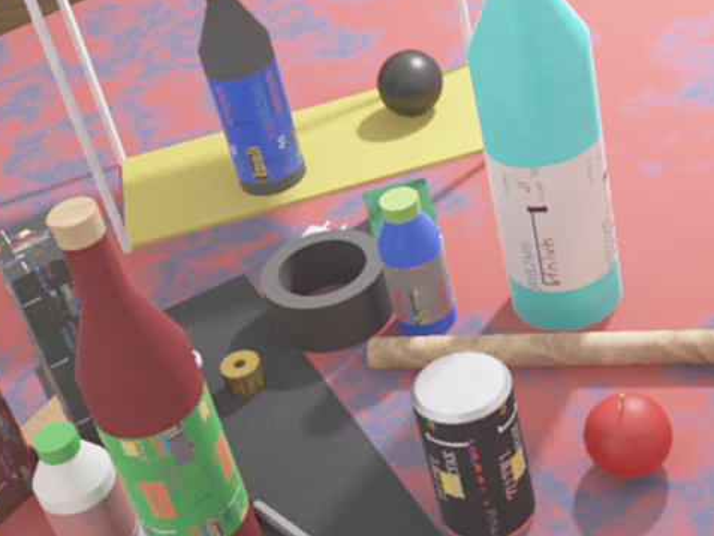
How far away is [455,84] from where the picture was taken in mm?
1440

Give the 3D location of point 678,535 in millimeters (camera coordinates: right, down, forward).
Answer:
(211, 175, 923)

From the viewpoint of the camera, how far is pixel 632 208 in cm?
121.7

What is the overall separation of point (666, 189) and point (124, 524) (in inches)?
21.85

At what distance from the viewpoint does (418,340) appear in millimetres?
1097

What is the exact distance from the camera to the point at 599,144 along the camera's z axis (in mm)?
1036

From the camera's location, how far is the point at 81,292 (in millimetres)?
845

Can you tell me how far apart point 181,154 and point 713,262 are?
1.878 feet

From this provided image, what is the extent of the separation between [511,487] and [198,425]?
0.686 ft

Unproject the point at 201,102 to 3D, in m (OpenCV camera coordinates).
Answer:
(-0.171, -0.182, 1.540)

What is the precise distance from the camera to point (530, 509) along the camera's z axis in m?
0.95

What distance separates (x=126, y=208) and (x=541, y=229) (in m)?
0.50

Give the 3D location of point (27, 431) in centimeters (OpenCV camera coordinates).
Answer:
(-26.2, 13.0, 110.7)

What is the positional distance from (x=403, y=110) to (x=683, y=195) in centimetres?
30.0

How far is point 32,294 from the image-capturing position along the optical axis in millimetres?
958

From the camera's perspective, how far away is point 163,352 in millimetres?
867

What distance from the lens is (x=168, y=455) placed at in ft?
2.93

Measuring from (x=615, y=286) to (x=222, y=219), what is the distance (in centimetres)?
40.5
